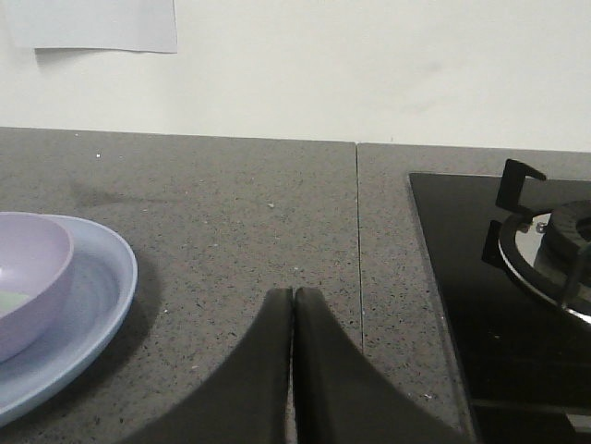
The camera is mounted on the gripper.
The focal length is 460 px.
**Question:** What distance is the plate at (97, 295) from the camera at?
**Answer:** 34.3 centimeters

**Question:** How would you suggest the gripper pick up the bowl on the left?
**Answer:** Pinch it gently by its rim and keep it level, since there seems to be something inside.

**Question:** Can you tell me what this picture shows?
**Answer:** It shows a speckled grey-brown countertop with a pale purple bowl on a bluish dish at the left, a black cooktop at the right, and a dark gripper reaching in from the bottom.

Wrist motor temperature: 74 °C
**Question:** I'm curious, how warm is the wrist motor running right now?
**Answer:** 74 °C

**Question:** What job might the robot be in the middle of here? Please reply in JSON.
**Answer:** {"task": "unclear, perhaps moving or tidying dishes on a kitchen counter", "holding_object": false}

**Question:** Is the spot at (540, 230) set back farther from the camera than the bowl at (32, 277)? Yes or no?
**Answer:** yes

